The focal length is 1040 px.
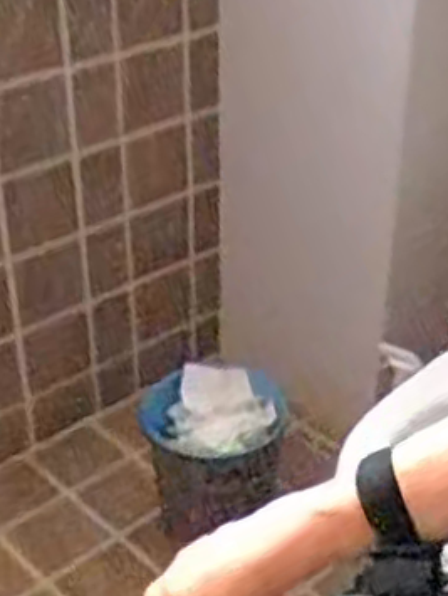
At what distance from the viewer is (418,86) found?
1.539 metres

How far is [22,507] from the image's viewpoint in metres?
1.662

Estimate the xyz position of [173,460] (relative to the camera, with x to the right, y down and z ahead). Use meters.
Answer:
(-0.073, 0.237, 1.509)

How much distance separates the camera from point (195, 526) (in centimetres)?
152.6

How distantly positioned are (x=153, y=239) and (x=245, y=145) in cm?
24.9

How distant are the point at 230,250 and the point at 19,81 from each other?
441 millimetres

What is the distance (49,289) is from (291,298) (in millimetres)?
422

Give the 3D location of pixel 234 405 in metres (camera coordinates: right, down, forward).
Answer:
(0.016, 0.162, 1.563)

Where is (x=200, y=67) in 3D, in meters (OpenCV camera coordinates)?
(-0.038, -0.382, 1.745)

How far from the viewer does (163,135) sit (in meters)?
1.766

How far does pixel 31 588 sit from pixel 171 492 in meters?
0.283

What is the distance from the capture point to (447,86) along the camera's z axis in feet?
5.111

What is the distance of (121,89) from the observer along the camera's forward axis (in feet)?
5.512

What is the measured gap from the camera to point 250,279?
1.799 m

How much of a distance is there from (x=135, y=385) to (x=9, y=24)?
78.7cm

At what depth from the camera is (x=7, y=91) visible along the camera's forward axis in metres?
1.581

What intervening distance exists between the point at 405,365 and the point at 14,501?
2.155 feet

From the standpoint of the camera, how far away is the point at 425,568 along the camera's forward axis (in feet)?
1.510
